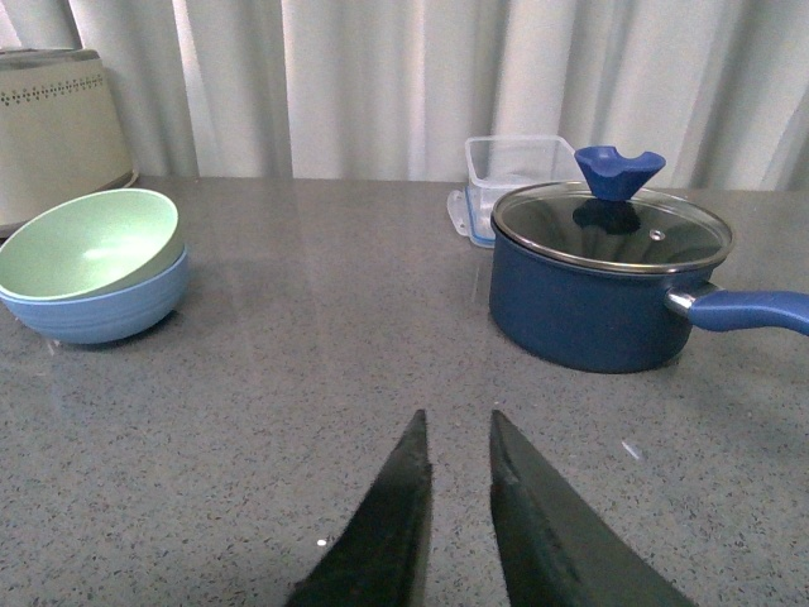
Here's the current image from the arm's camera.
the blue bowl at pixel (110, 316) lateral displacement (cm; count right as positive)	-22
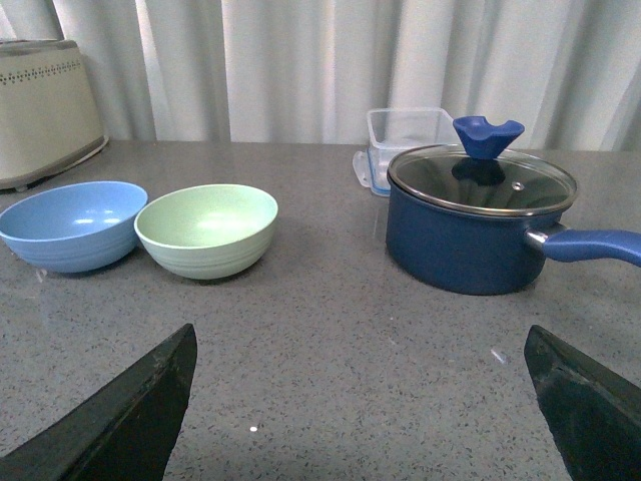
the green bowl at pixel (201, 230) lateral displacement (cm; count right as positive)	-14
